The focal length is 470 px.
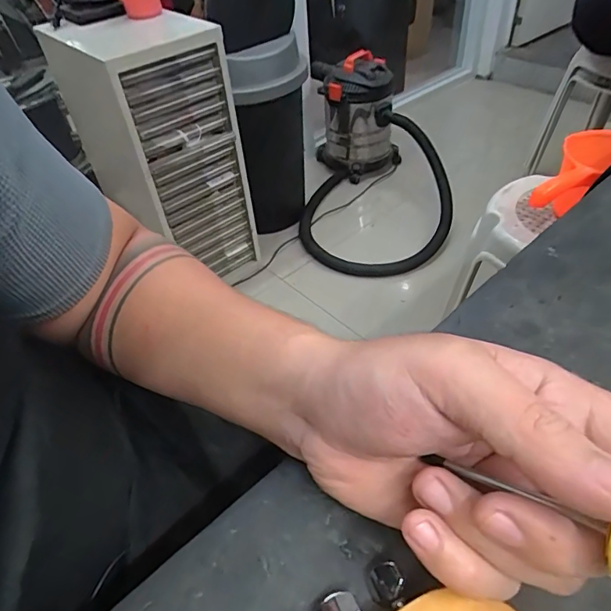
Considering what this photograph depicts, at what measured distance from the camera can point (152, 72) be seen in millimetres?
1069

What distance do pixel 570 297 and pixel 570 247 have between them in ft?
0.182

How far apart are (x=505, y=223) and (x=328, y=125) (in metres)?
1.236

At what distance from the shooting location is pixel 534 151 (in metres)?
1.800

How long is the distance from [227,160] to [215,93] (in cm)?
17.1

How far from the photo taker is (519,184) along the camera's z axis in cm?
94.9

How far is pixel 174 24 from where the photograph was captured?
3.951 ft

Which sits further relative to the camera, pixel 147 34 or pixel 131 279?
pixel 147 34

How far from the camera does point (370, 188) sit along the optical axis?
5.969ft

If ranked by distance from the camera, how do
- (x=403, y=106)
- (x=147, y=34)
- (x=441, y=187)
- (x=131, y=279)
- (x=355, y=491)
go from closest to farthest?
(x=355, y=491) → (x=131, y=279) → (x=147, y=34) → (x=441, y=187) → (x=403, y=106)

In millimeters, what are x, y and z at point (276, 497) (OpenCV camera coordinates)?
(-14, 96, 236)

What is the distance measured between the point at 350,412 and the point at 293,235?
1.475m

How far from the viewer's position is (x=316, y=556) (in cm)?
21.4

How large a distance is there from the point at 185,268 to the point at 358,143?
155.0 cm

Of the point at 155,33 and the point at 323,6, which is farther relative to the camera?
the point at 323,6

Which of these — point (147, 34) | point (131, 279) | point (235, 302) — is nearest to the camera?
point (235, 302)

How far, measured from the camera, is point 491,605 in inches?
6.86

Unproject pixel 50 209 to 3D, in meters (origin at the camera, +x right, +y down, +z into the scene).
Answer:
(-0.149, -0.056, 0.277)

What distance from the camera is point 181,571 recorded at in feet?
0.703

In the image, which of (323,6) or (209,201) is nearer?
(209,201)

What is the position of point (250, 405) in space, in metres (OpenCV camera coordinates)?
(-0.029, 0.054, 0.253)

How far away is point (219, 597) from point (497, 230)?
2.803 ft

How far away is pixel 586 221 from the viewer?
376 millimetres
